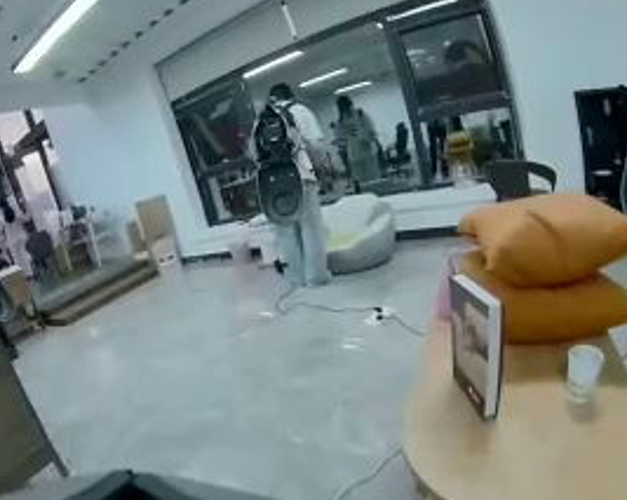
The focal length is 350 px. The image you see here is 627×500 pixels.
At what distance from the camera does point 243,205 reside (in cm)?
444.4

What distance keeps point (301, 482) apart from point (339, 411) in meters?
0.39

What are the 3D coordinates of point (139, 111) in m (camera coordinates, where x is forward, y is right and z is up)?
(4.044, -2.009, 1.834)

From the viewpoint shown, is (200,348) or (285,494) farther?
(200,348)

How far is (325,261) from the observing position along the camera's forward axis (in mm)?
2970

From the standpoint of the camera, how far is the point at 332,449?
4.008 ft

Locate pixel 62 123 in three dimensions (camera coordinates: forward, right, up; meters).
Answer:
(4.256, -3.435, 2.062)

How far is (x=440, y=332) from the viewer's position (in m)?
1.04

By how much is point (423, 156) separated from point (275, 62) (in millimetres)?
1753

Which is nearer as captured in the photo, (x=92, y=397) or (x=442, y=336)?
(x=442, y=336)

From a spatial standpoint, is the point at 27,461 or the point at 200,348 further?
the point at 200,348

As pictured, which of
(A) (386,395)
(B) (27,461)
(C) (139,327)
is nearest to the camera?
(B) (27,461)

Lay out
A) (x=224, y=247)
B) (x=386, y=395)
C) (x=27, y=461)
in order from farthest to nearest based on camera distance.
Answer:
(x=224, y=247)
(x=386, y=395)
(x=27, y=461)

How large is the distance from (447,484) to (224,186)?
426.7cm

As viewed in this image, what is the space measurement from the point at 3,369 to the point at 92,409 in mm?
817

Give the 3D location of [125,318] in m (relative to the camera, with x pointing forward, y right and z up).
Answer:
(2.866, -1.656, -0.606)

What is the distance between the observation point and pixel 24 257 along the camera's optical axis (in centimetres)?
405.7

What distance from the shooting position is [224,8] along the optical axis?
348.1cm

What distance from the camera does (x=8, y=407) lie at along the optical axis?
829mm

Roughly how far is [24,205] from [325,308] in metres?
4.75

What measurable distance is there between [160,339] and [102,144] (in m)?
3.40

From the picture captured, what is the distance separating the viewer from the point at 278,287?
298.1 cm

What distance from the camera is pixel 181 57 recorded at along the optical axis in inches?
154.36
